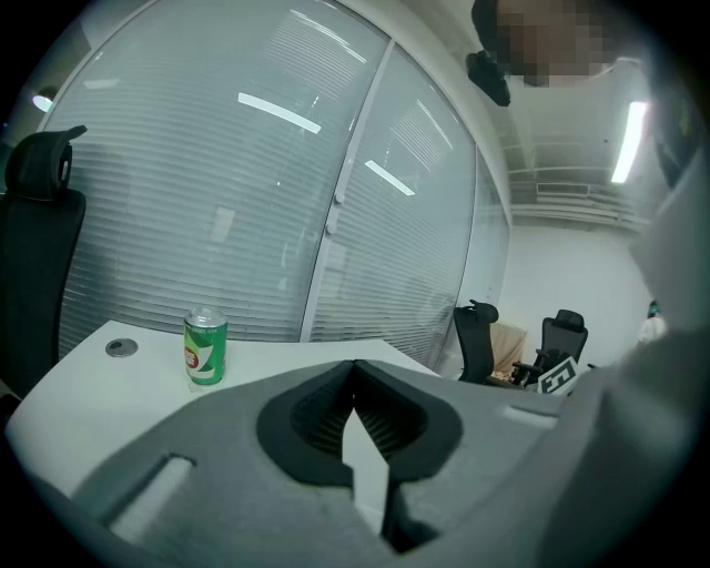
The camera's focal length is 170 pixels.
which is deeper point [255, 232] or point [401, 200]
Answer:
point [401, 200]
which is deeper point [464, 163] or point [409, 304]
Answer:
point [464, 163]
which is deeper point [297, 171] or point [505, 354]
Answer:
point [505, 354]
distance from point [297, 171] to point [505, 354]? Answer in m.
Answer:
roughly 3.050 metres
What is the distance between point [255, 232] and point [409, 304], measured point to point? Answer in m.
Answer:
roughly 0.693 metres
